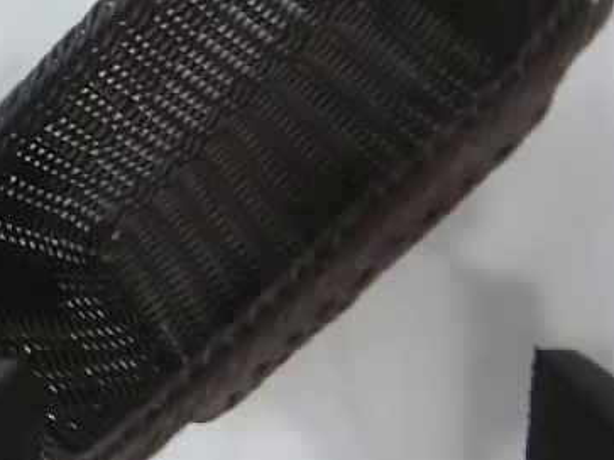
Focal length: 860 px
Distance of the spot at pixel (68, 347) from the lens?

39.9 centimeters

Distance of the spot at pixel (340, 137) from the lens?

42.3 centimeters

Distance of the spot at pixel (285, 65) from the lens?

45.4 centimeters

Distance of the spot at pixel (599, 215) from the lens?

36.9 centimeters

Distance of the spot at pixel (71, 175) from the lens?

43.8 centimeters

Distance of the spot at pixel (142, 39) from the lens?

42.2 centimeters

